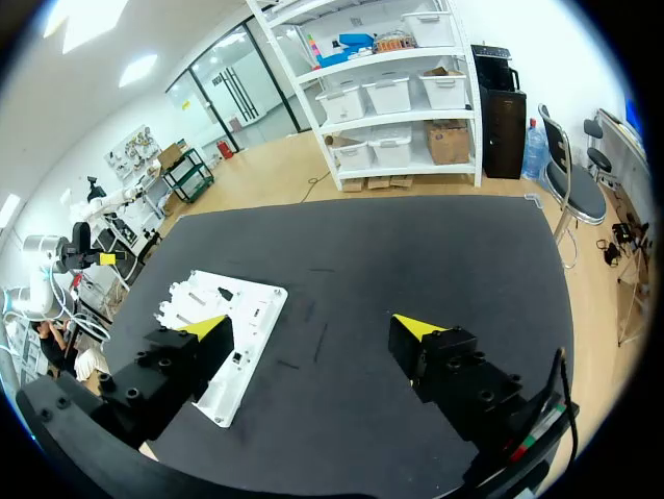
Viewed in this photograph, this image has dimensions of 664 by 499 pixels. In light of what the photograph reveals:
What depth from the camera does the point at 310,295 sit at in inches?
13.47

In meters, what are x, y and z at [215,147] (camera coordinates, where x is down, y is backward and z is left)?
(-1.854, -3.293, 2.092)

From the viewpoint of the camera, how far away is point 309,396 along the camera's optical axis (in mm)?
238

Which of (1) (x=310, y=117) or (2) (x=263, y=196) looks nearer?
(1) (x=310, y=117)

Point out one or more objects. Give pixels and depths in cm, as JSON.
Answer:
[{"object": "board", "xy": [249, 321], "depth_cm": 33.5}]

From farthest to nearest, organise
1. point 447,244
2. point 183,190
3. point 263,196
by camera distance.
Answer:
point 183,190
point 263,196
point 447,244

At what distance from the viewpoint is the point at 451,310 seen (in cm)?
25.1

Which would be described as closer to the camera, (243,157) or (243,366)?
(243,366)

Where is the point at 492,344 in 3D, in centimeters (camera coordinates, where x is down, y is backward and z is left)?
(11.8, -20.0, -20.0)

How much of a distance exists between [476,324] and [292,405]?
257 mm

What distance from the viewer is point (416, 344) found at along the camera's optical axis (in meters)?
0.082

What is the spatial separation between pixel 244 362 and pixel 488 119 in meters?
1.568

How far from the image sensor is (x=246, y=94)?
250.6 cm

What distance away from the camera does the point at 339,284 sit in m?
0.338

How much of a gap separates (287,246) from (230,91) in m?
3.449

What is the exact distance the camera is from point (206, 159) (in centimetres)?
331.5

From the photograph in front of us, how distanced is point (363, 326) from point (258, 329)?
152mm

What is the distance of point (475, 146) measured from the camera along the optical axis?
3.409 feet
